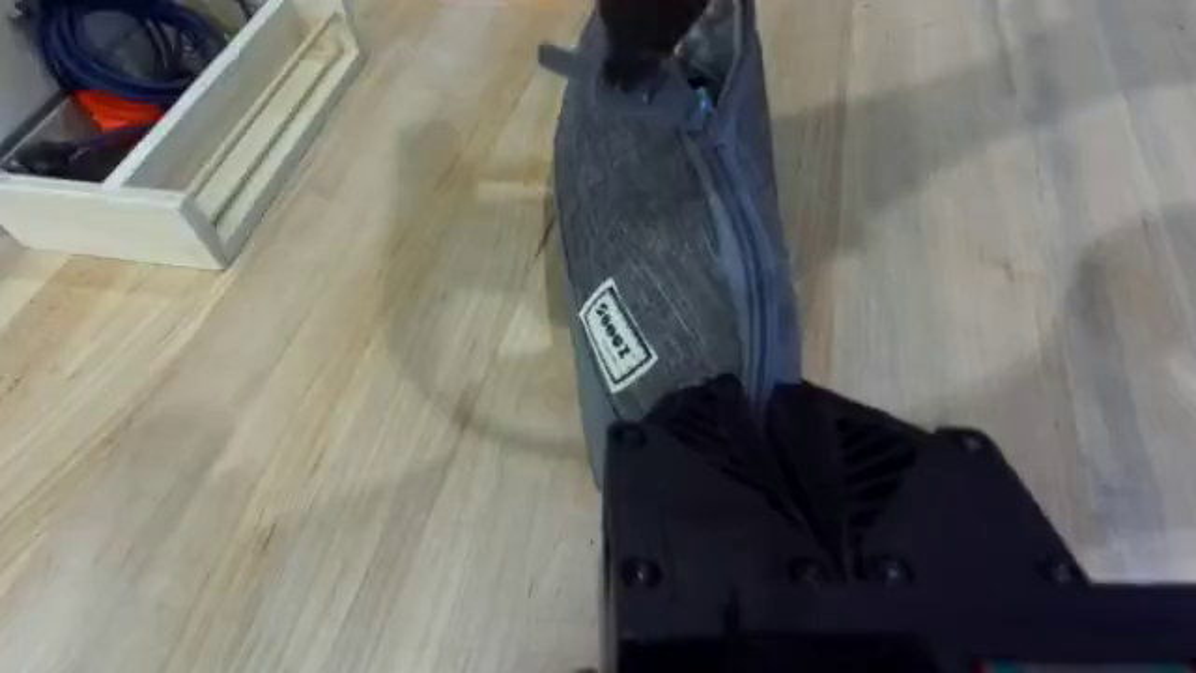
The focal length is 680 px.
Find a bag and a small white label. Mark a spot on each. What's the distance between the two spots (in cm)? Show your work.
Bag: at (679, 283), depth ~ 22.3 cm
Small white label: at (621, 346), depth ~ 23.3 cm
Offset across the image ~ 2.8 cm
Depth offset = 23.3 - 22.3 = 1.0 cm
Total distance = sqrt(offset across the image**2 + depth offset**2) = sqrt(2.8**2 + 1.0**2) = 3.0 cm
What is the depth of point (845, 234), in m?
0.320
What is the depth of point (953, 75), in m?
0.389
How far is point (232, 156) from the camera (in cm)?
34.6
